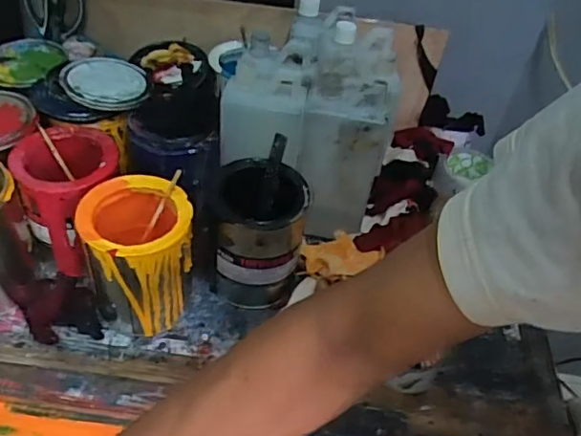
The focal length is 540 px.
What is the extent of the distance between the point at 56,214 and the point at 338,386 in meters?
0.361

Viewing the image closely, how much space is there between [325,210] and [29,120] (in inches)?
14.37

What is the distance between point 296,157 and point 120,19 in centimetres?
40.6

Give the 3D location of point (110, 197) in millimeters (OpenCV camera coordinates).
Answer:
(-189, -22, 567)

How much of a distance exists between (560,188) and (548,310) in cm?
6.6

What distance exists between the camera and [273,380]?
358mm

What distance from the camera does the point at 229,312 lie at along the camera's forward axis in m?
0.629

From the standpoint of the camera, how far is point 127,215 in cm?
61.5

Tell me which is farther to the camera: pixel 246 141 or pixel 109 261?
pixel 246 141

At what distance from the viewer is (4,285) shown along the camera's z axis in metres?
0.587

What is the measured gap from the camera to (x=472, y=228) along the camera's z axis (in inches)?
11.65

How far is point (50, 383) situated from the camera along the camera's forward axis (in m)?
0.511

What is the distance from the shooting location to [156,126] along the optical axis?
2.168 ft

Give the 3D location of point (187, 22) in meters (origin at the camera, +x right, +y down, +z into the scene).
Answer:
(-0.155, -0.295, 0.818)

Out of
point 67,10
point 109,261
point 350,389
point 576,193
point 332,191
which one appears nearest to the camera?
point 576,193

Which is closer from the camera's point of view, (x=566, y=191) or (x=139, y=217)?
(x=566, y=191)

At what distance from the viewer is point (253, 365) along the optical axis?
0.357 metres

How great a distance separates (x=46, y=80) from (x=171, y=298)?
0.295 meters

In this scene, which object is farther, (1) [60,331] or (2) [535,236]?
(1) [60,331]

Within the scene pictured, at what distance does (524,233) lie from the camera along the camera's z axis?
0.898 feet

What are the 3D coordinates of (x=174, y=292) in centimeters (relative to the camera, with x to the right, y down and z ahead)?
(-12.3, 7.9, 57.5)

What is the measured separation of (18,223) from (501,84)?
2.493 feet

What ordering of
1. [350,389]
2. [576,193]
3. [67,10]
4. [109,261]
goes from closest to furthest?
1. [576,193]
2. [350,389]
3. [109,261]
4. [67,10]
